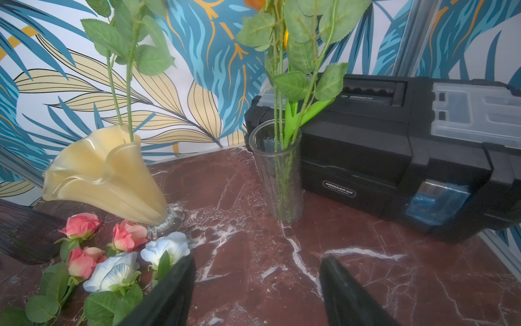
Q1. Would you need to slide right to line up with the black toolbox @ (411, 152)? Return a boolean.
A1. True

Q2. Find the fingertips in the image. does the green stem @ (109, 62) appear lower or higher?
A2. In the image, the green stem @ (109, 62) appears higher than the fingertips.

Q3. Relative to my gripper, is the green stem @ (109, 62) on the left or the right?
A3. For alignment with the green stem @ (109, 62), the direction of travel is left.

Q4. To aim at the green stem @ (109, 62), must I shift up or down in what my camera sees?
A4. In the camera picture, the vertical way to aim at the green stem @ (109, 62) is up.

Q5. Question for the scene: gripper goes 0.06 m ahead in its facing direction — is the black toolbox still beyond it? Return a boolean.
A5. True

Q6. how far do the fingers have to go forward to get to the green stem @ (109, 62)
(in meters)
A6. For the fingertips to be even with the green stem @ (109, 62), the arm must advance 0.286 m.

